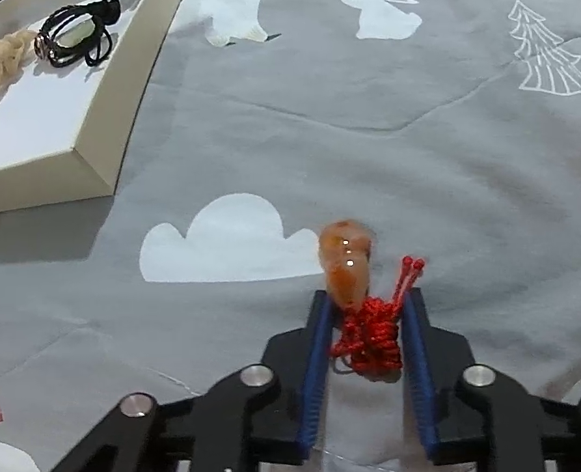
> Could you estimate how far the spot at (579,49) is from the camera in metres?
Approximately 0.152 m.
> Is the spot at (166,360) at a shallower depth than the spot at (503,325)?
No.
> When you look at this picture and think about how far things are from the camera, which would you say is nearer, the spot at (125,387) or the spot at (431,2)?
The spot at (125,387).
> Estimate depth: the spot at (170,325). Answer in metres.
Approximately 0.139 m.
